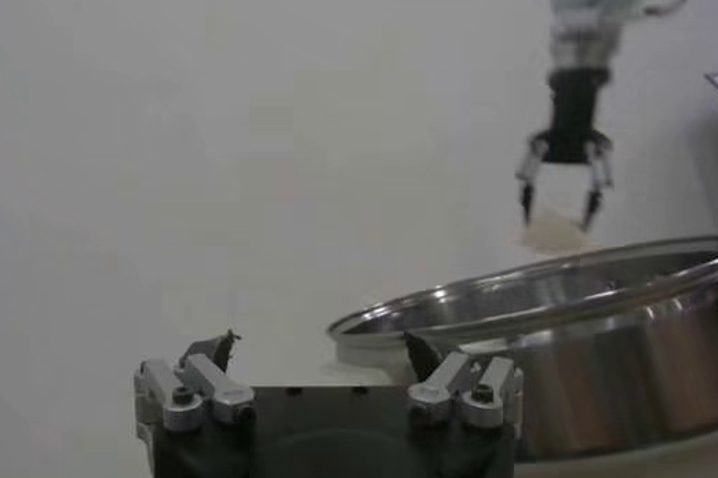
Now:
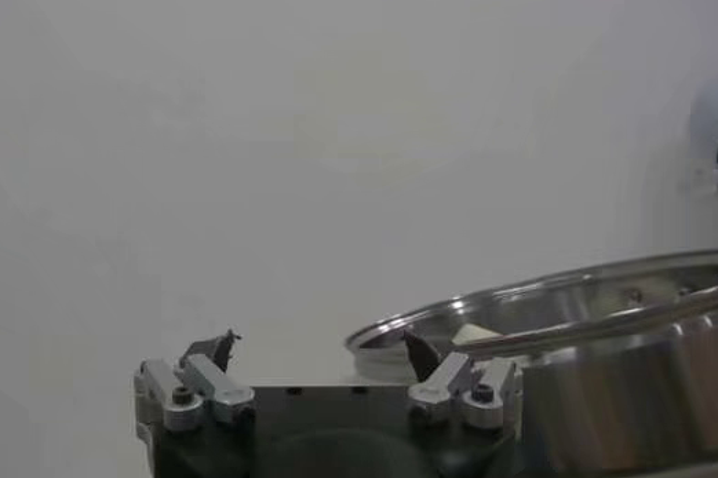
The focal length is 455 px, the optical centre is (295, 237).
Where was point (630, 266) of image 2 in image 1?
[607, 254]
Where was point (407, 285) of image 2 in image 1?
[390, 276]
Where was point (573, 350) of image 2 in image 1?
[549, 333]
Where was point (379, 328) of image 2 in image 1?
[362, 316]
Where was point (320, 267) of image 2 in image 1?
[304, 258]
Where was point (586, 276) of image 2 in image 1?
[565, 265]
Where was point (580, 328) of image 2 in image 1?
[556, 311]
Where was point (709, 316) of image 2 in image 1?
[678, 299]
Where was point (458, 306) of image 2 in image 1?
[440, 295]
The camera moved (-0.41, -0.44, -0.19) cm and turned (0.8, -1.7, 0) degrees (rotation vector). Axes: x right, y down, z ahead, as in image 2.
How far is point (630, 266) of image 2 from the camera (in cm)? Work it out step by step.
Same point in image 1: (607, 254)
Lens distortion: small
Corrected for the turn = (607, 254) rotated by (-0.8, 1.7, 0) degrees = (627, 261)
Parallax in y = 261 - 266 = -5 px, too small to triangulate
Depth: about 40.3 cm
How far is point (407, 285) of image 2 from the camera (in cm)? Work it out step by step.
Same point in image 1: (390, 276)
Lens distortion: small
Corrected for the turn = (390, 276) rotated by (-0.8, 1.7, 0) degrees = (404, 283)
Parallax in x = 404 - 407 = -3 px, too small to triangulate
Depth: about 72.8 cm
